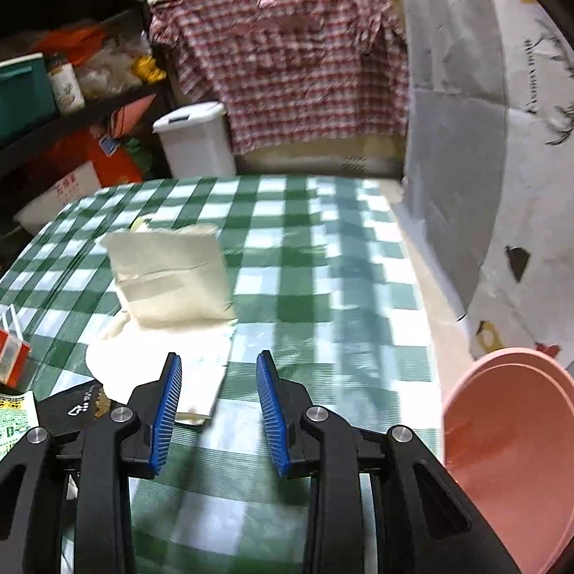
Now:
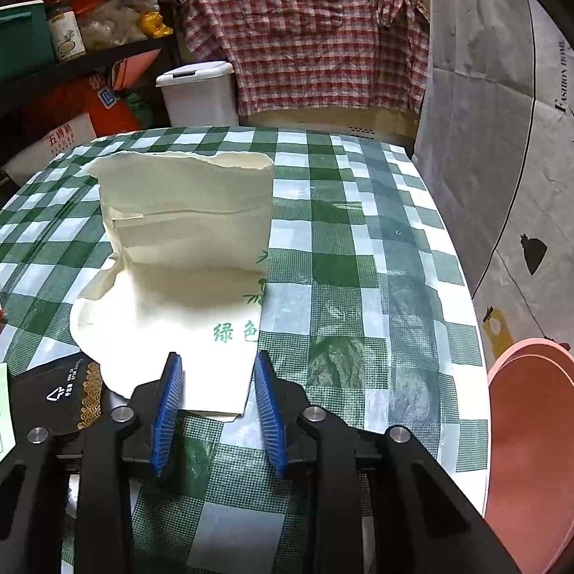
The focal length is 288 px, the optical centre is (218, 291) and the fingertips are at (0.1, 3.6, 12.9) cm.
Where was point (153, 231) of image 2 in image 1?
[150, 287]
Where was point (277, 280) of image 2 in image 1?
[246, 321]
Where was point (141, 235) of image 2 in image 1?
[141, 291]
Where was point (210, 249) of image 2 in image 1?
[191, 299]
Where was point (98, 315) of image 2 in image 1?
[107, 350]
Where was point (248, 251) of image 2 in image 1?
[218, 300]
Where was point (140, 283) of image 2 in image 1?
[141, 328]
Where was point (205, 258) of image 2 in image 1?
[188, 307]
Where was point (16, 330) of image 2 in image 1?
[39, 364]
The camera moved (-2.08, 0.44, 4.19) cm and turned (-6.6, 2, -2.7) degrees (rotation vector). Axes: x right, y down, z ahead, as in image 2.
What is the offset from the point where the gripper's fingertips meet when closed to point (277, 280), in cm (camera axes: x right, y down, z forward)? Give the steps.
Same point in image 1: (246, 321)
Lens distortion: small
Corrected for the turn = (246, 321) rotated by (6.6, -2, 2.7) degrees = (235, 289)
Shift in x = 235 - 277 = -42 px
Pixels from centre = 235 - 218 = 17 px
Depth = (focal length * move right - pixels from centre * move ahead) / shift = (288 * (-2.08) - 17 * 4.19) / (-42) = (-599.04 - 71.23) / (-42) = -670.27 / (-42) = 16.0 cm
Right of the camera = (x - centre x) * depth / focal length = (277 - 218) * 16.0 / 288 = 3.3 cm
Down from the camera = (y - centre y) * depth / focal length = (280 - 291) * 16.0 / 288 = -0.6 cm
Offset = (right, down, depth) - fingertips = (3.3, -0.6, 16.0) - (0.1, 3.6, 12.9) = (3.2, -4.2, 3.1) cm
Is that point where the fingertips would close? no
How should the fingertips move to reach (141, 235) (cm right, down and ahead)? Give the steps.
Same point in image 1: (141, 291)
Lens distortion: too large to triangulate
Estimated depth: about 13.5 cm
Right of the camera = (x - centre x) * depth / focal length = (141 - 218) * 13.5 / 288 = -3.6 cm
Down from the camera = (y - centre y) * depth / focal length = (235 - 291) * 13.5 / 288 = -2.6 cm
Offset = (right, down, depth) - fingertips = (-3.6, -2.6, 13.5) - (0.1, 3.6, 12.9) = (-3.7, -6.2, 0.6) cm
Is that point where the fingertips would close? no
